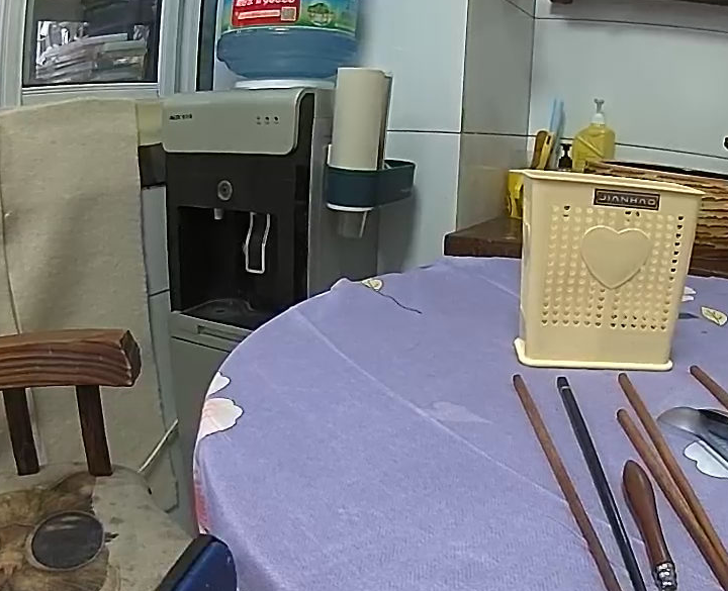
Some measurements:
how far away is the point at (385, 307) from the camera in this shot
24.9 inches.
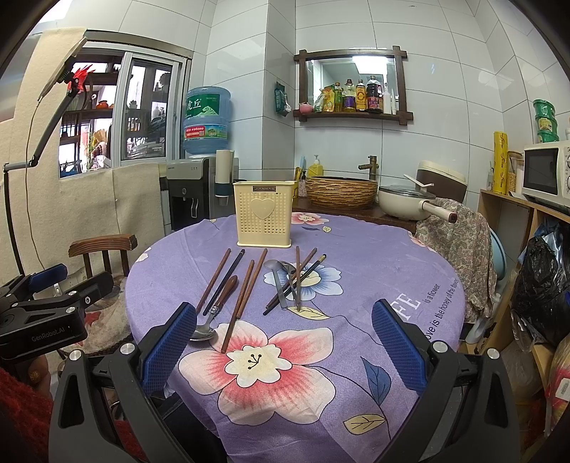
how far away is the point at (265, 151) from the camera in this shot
44.7 inches.
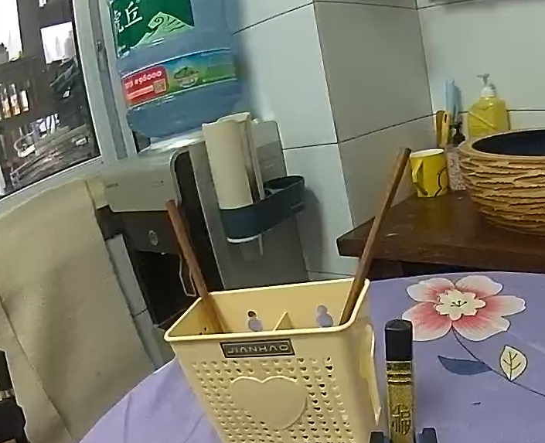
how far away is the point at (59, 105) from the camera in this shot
44.9 inches.
